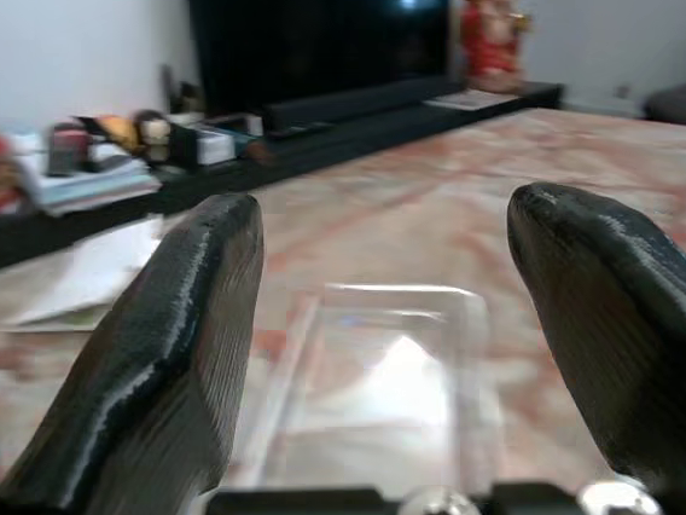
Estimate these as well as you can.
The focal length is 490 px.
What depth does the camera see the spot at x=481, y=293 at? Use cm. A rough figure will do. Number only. 35
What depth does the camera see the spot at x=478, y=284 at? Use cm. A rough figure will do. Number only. 37
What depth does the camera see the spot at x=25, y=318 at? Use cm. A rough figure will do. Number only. 37
